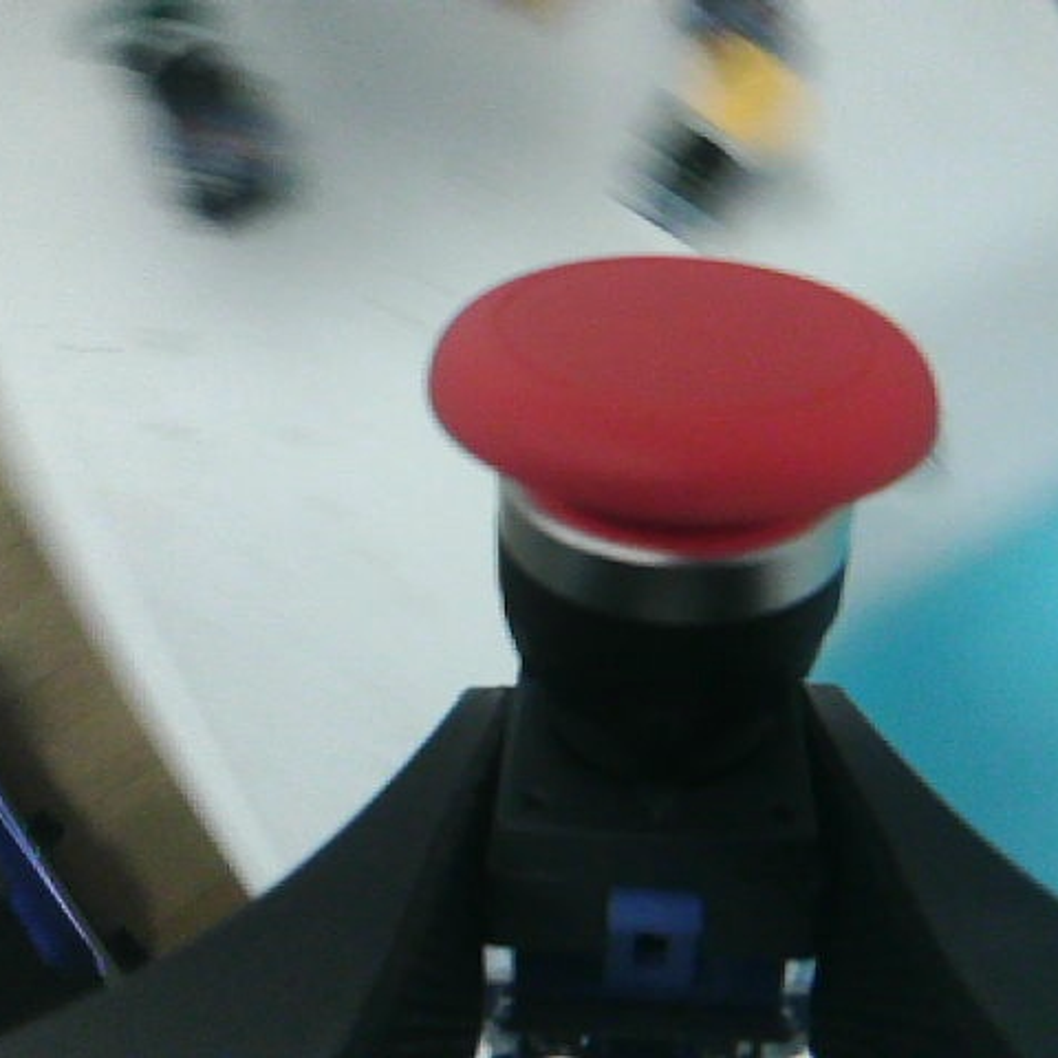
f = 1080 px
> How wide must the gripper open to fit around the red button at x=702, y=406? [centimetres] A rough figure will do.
4
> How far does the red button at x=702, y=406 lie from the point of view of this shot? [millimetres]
83
